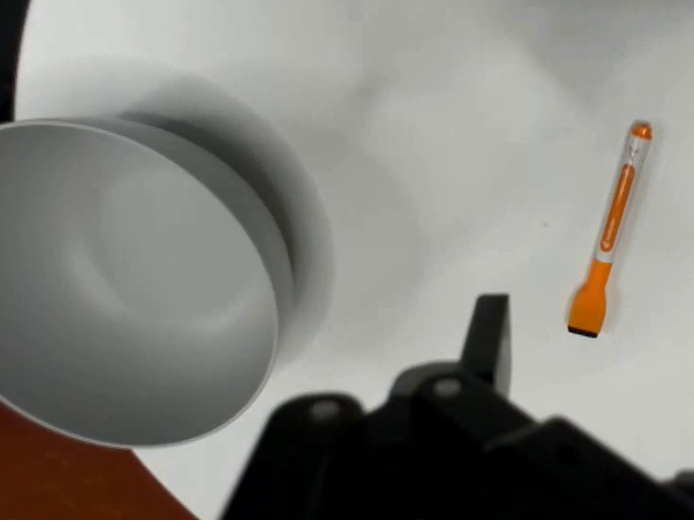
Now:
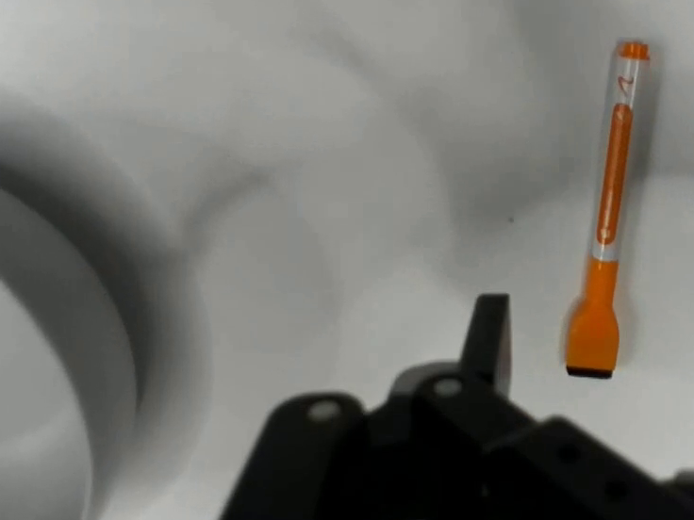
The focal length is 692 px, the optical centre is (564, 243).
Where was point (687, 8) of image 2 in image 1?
[688, 102]
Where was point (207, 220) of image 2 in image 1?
[340, 191]
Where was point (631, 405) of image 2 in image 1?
[607, 359]
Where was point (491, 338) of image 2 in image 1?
on the gripper
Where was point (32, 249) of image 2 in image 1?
[244, 205]
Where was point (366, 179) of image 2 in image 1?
[451, 181]
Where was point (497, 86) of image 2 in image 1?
[550, 134]
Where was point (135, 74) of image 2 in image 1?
[310, 90]
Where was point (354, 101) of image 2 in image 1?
[451, 129]
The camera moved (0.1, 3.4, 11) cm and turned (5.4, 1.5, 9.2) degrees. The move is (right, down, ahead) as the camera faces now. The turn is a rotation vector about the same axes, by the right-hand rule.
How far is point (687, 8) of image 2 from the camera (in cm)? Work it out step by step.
Same point in image 1: (688, 102)
Lens distortion: small
With the camera's turn undone = (688, 102) rotated by (-5.4, -1.5, -9.2) degrees = (649, 153)
Shift in y = 153 - 8 = 145 px
Pixels from centre = 153 - 243 = -90 px
Depth = (focal length * move down - pixels from centre * move ahead) / shift = (692 * 3.4 - (-90) * 11) / 145 = (2352.8 - (-990)) / 145 = 3342.8 / 145 = 23.1 cm
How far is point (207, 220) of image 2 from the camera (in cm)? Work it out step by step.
Same point in image 1: (340, 191)
Lens distortion: small
With the camera's turn undone = (340, 191) rotated by (-5.4, -1.5, -9.2) degrees = (320, 294)
Shift in x = 320 - 207 = 113 px
Pixels from centre = 320 - 564 = -244 px
Depth = (focal length * move right - pixels from centre * move ahead) / shift = (692 * 0.1 - (-244) * 11) / 113 = (69.2 - (-2684)) / 113 = 2753.2 / 113 = 24.4 cm
